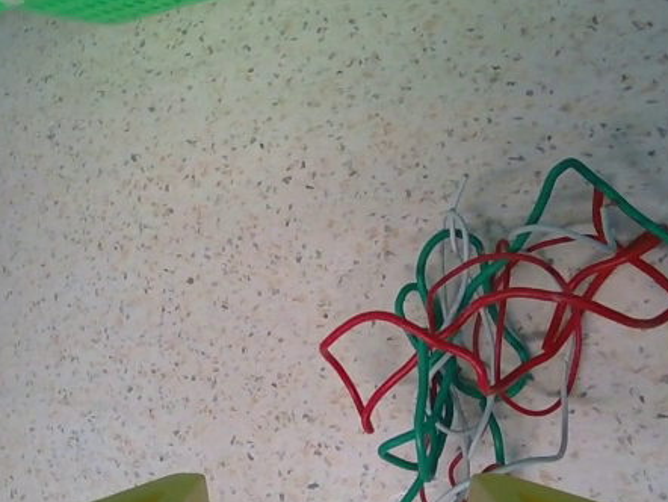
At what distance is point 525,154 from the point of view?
0.680 ft

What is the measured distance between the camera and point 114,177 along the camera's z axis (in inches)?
12.29

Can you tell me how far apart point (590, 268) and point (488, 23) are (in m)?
0.10

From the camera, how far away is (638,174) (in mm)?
189

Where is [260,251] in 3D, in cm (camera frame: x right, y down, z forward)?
(-3.2, 0.1, 26.2)

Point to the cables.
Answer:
[440, 383]

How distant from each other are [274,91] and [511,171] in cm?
11.1

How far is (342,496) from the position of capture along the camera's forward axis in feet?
0.78

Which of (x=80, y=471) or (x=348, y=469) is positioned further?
(x=80, y=471)

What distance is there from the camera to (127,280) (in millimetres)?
304

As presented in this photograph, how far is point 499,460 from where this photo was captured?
198mm

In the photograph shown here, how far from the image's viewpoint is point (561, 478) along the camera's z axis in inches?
7.70

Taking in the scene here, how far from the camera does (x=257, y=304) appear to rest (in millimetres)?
262

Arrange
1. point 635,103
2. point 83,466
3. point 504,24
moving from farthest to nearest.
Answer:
1. point 83,466
2. point 504,24
3. point 635,103

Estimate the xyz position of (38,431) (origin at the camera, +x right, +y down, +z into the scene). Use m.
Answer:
(-0.173, 0.106, 0.338)

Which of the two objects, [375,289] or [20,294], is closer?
[375,289]

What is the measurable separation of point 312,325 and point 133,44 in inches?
6.98

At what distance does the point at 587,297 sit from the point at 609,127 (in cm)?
5.5
